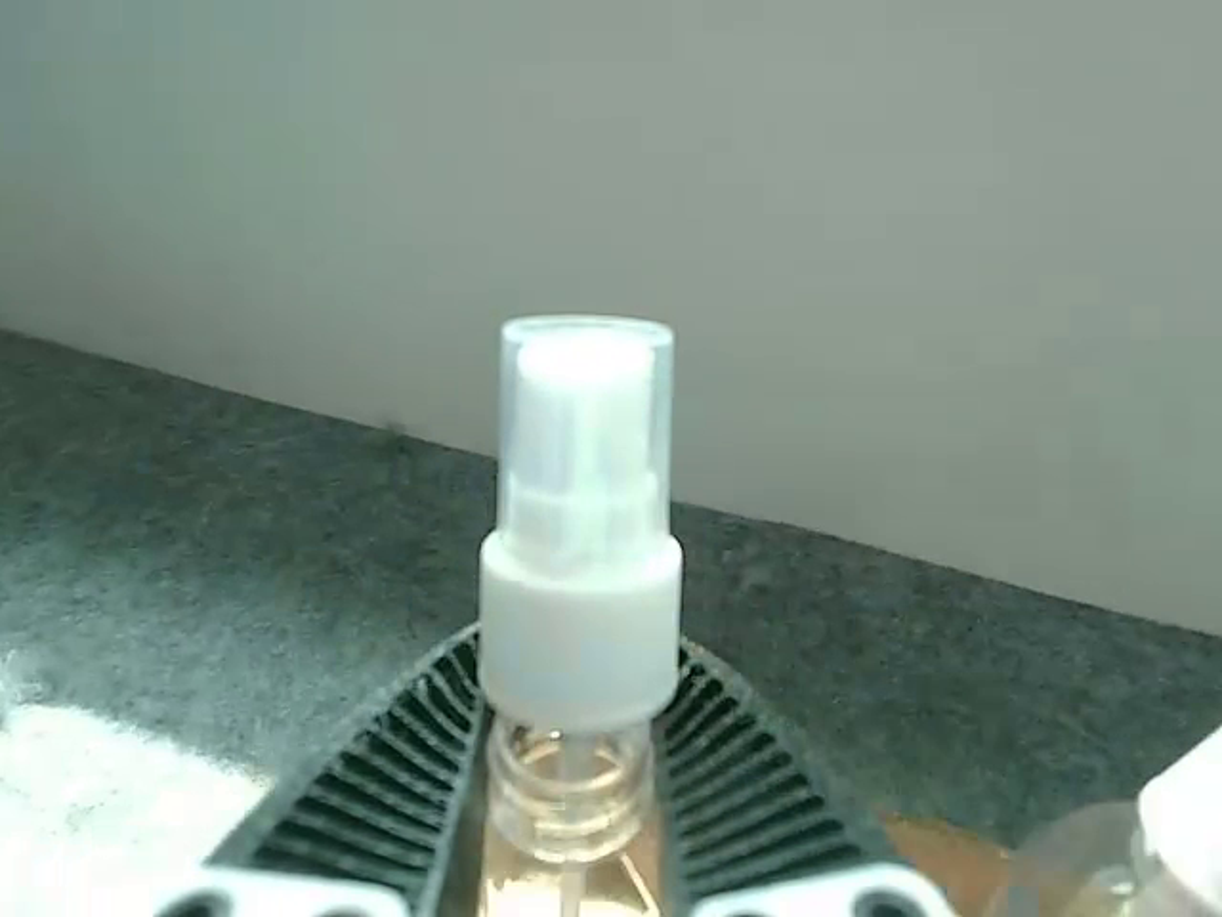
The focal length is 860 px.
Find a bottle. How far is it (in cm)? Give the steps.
Location: (579, 558)
Endpoints: (480, 617), (678, 617)
Apparent size = 678 − 480 = 198 px
Real size ≈ 2.1 cm
Distance = focal length × real size / apparent size = 860 × 2.1 / 198 = 9.1 cm
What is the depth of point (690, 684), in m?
0.102
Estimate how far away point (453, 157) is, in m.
0.279
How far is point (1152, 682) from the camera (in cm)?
26.9
